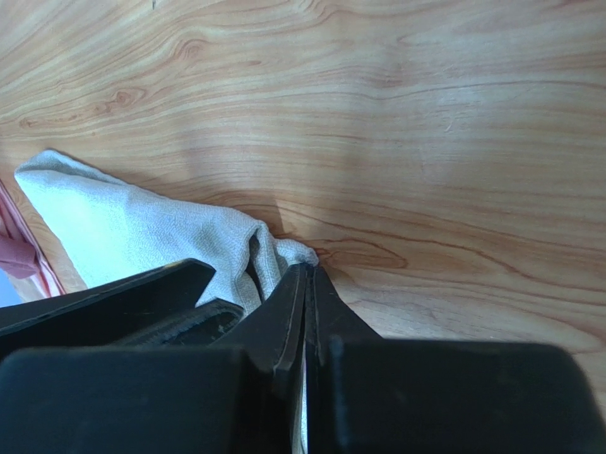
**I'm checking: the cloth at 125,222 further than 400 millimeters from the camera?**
no

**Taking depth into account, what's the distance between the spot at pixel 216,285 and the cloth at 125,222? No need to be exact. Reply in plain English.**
The distance is about 76 millimeters.

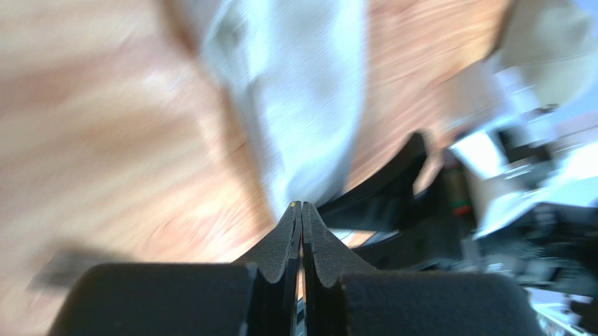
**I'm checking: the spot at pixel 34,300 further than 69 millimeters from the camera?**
yes

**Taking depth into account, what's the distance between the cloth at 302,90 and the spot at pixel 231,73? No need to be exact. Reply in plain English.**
The distance is about 52 millimeters.

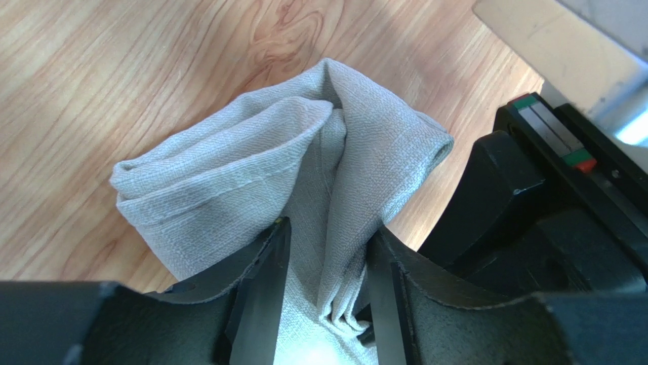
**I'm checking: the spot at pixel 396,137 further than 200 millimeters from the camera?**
no

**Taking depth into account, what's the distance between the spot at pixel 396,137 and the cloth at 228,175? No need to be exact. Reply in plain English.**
The distance is about 62 millimeters.

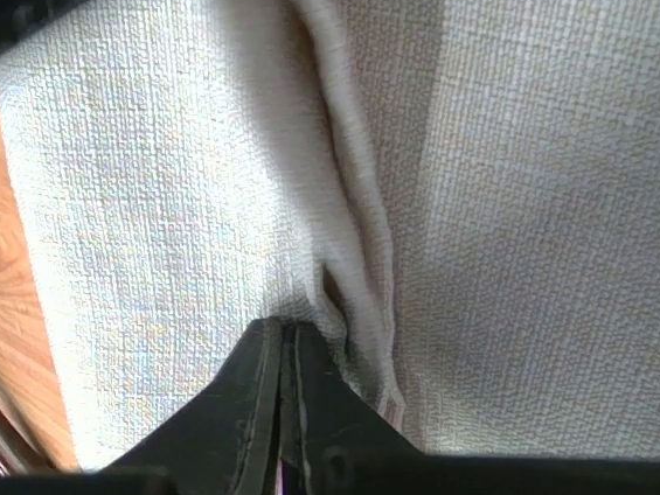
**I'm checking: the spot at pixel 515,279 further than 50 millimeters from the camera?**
yes

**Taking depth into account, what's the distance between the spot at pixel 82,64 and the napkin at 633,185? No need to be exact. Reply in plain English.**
The distance is about 91 millimeters.

